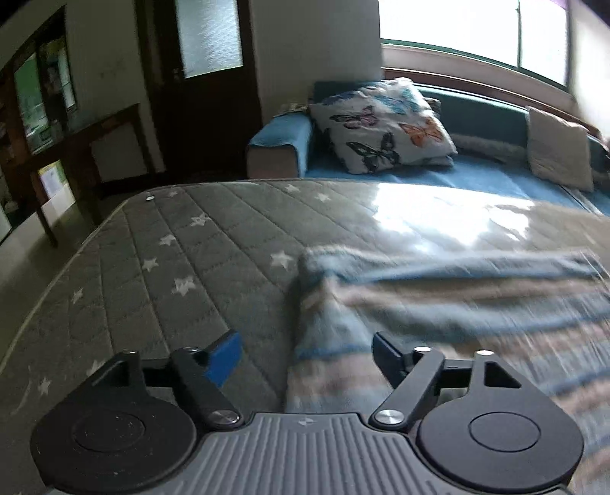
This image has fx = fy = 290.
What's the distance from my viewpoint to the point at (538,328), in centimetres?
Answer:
It's roughly 18.9 centimetres from the lens.
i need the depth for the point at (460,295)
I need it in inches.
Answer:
The depth is 8.9 inches.
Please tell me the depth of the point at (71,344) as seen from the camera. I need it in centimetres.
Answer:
I'd estimate 20.4 centimetres.
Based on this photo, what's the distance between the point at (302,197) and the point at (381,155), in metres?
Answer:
Looks like 0.972 metres.
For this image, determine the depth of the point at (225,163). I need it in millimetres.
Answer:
The depth is 1999 millimetres.
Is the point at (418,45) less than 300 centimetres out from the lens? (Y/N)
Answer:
Y.
